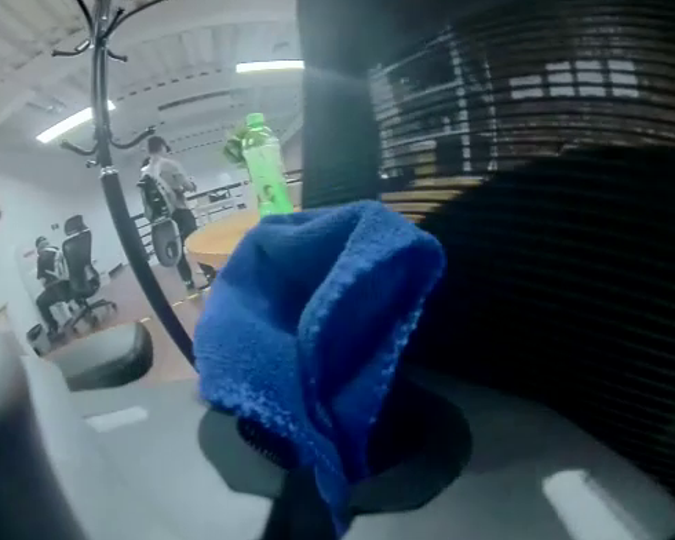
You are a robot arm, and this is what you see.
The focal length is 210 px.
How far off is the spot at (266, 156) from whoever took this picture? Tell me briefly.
From where the picture was taken, the spot at (266, 156) is about 31.9 centimetres away.
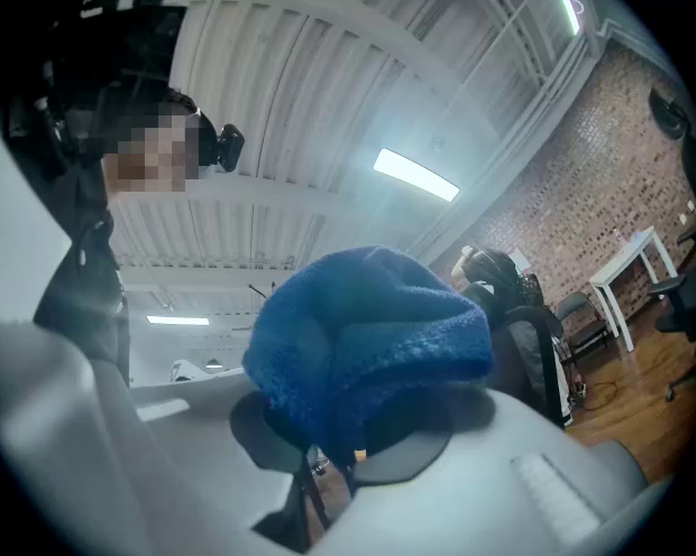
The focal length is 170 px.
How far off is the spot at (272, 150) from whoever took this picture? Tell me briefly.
From where the picture was taken, the spot at (272, 150) is about 131.1 centimetres away.
